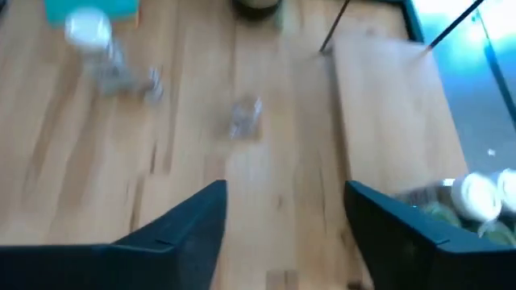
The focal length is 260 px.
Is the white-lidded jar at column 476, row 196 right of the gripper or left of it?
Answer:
Right.
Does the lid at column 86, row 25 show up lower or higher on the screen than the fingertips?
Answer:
Higher.
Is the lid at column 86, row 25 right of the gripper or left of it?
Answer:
Left.
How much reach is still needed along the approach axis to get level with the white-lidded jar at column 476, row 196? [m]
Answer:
0.125 m.
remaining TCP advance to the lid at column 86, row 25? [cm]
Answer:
23.1 cm.
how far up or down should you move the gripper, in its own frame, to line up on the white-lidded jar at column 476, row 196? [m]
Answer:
0.081 m down.
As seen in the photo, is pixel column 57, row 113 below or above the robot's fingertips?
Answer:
Above.
